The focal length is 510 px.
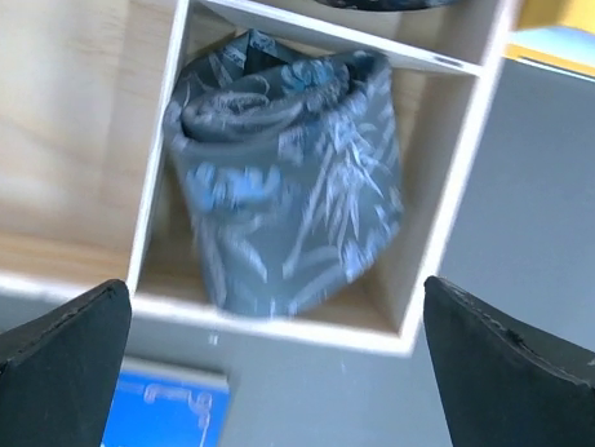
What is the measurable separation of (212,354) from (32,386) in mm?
162

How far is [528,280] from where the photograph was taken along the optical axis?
0.883ft

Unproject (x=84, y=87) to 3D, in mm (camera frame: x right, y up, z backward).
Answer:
(-88, 56, -204)

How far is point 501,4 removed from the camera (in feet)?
0.589

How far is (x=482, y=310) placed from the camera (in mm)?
116

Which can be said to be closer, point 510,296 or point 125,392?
point 125,392

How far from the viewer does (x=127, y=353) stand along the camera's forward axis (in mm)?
239

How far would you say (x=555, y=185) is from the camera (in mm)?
258

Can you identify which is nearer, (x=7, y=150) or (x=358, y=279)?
(x=7, y=150)

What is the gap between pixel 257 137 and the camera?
0.144 meters

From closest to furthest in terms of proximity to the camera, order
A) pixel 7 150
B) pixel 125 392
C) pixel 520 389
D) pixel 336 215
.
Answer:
pixel 520 389
pixel 336 215
pixel 7 150
pixel 125 392

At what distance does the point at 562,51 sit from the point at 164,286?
20.5cm

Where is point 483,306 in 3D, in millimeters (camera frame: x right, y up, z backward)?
(43, -19, -120)

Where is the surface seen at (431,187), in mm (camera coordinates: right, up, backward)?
(53, 14, -203)

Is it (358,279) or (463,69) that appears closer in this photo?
(463,69)

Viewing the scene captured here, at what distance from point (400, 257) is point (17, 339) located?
0.512ft

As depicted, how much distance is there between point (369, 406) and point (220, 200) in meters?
0.171

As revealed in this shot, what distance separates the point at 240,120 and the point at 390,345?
11.2 centimetres

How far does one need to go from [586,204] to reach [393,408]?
146 mm

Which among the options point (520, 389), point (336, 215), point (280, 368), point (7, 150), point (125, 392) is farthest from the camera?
point (280, 368)

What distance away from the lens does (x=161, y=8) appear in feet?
0.648

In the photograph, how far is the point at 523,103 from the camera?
24.5 centimetres

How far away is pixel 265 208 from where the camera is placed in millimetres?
152
